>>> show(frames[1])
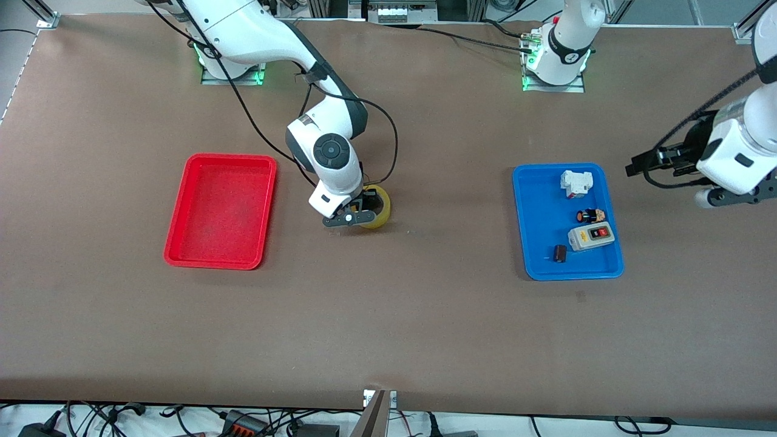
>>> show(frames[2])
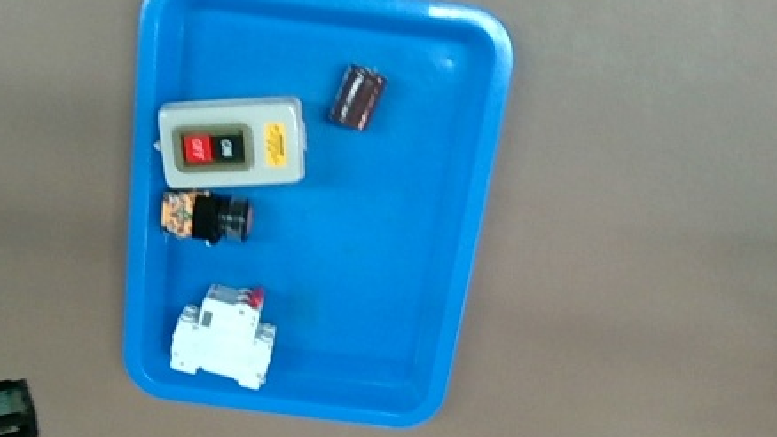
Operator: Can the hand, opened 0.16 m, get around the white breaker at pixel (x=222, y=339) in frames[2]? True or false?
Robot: True.
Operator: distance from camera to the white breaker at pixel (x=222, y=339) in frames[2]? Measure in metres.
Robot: 0.541
